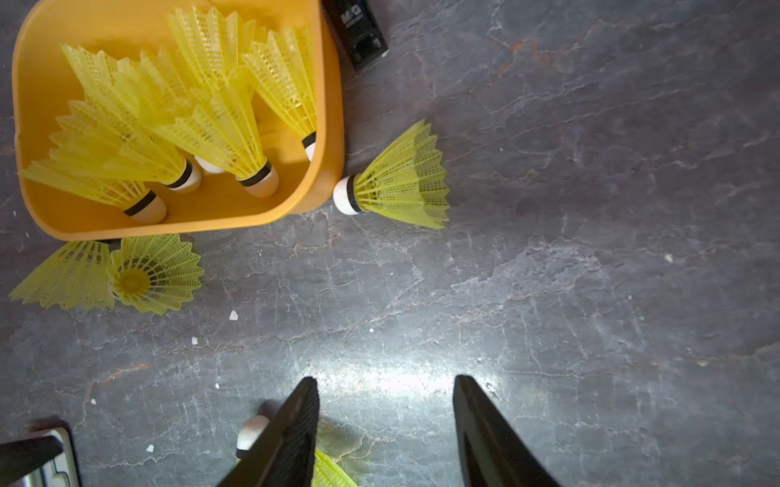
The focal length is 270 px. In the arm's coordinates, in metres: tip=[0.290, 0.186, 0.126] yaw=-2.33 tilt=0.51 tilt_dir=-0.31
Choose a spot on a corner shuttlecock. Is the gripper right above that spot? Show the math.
Corner shuttlecock: pixel (69, 281)
Going straight down, the gripper lands at: (422, 309)
Gap right in the image ≈ -0.291 m
Gap up in the image ≈ 0.013 m
Image right, in the arm's axes = (cos(yaw), sin(yaw)) = (cos(-2.33), sin(-2.33)) = (-0.688, -0.725)
Image up, in the arm's axes = (-sin(yaw), cos(yaw)) = (0.725, -0.688)
Move = gap right * image right + gap up * image up = -0.291 * (-0.688, -0.725) + 0.013 * (0.725, -0.688) = (0.210, 0.202) m
New position = tip + move = (0.290, 0.186) + (0.210, 0.202) = (0.500, 0.388) m
Distance to move = sqrt(0.210^2 + 0.202^2) = 0.291 m
Lined up (within 0.02 m)? 0.291 >= 0.02, so no
